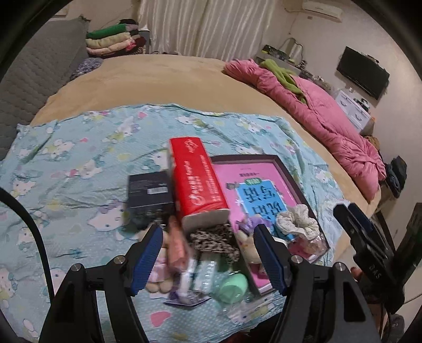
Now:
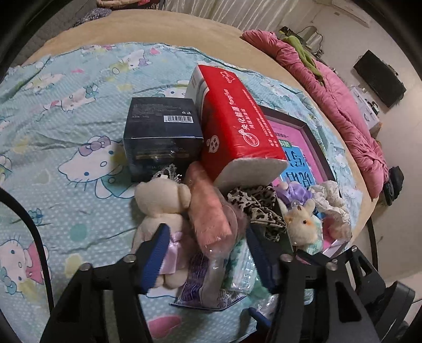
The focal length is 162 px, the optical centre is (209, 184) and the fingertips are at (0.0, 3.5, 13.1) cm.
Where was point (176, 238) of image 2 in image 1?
[163, 261]
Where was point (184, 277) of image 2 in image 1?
[170, 285]
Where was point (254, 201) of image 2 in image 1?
[210, 236]
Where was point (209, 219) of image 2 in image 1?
[174, 250]
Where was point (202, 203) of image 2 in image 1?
[172, 241]
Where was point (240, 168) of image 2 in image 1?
[191, 220]
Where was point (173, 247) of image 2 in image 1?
[161, 266]
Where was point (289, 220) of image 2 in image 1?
[245, 246]
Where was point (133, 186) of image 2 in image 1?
[137, 232]
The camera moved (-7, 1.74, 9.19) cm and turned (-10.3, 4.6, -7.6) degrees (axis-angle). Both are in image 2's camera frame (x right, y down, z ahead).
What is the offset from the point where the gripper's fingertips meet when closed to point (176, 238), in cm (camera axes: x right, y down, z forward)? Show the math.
Same point in image 1: (163, 261)
Lens distortion: too large to triangulate
Estimated depth ≈ 12.9 cm
Right of the camera ≈ -2.7 cm
Down from the camera ≈ 4.5 cm
Offset = (right, down, depth) − fingertips = (-2.7, 4.5, 12.9) − (0.0, 3.5, 13.1) = (-2.7, 1.0, -0.2) cm
Between the fingers? maybe
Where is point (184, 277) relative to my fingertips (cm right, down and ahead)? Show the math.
Same point in image 1: (170, 285)
Lens distortion: too large to triangulate
Estimated depth ≈ 12.8 cm
Right of the camera ≈ -2.3 cm
Down from the camera ≈ 8.4 cm
Offset = (right, down, depth) − fingertips = (-2.3, 8.4, 12.8) − (0.0, 3.5, 13.1) = (-2.3, 4.9, -0.3) cm
Between the fingers? no
